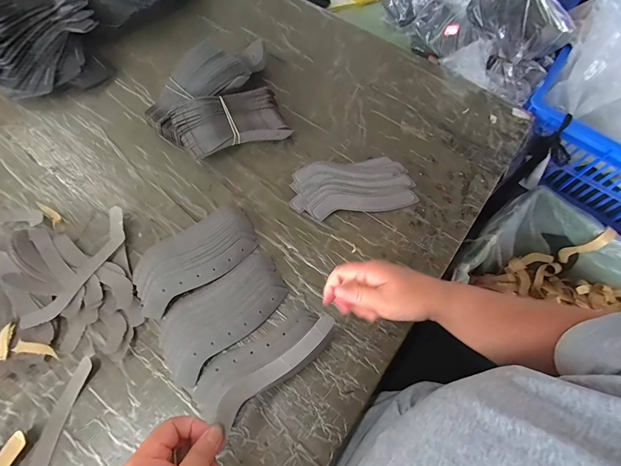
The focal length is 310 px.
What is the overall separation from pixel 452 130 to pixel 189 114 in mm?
445

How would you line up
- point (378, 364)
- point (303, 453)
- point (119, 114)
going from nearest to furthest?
point (303, 453) → point (378, 364) → point (119, 114)

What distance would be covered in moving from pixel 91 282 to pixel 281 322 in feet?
0.840

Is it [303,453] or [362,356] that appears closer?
[303,453]

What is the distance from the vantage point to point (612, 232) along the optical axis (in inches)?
22.58

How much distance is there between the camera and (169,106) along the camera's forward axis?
1.721 feet

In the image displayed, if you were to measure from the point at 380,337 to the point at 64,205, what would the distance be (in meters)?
0.497

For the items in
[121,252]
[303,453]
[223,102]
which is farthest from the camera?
[223,102]

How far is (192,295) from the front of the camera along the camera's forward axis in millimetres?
423

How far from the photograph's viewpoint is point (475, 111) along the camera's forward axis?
57.6 centimetres

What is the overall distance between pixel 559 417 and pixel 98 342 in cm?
47.3

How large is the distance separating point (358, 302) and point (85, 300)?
346 mm

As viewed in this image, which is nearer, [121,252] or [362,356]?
[362,356]

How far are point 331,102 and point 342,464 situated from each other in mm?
565

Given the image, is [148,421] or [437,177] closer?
[148,421]

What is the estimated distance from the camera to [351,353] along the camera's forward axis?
1.285ft

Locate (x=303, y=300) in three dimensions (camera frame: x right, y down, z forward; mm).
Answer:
(-9, 90, 423)

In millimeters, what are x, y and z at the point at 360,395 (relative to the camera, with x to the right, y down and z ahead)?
(60, 193, 371)

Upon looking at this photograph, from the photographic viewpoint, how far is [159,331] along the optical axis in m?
0.402

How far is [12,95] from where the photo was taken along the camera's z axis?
0.556 metres

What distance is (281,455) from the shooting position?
345 mm

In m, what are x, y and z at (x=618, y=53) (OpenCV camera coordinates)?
(0.467, -0.272, 0.470)

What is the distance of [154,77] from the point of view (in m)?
0.610
